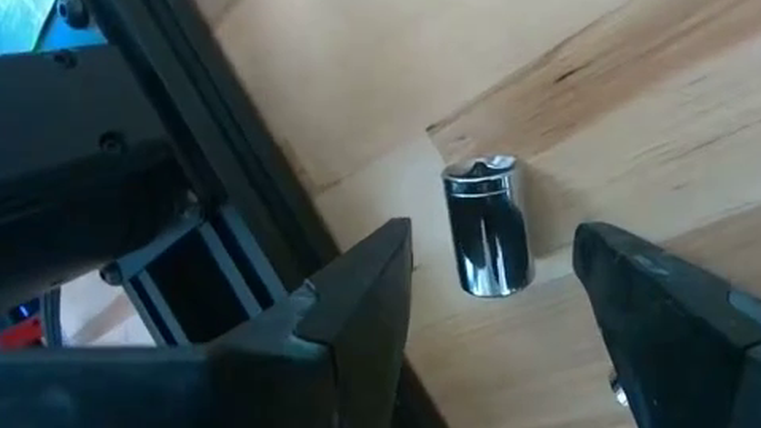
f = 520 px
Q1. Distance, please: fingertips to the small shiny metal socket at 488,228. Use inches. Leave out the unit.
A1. 0.4

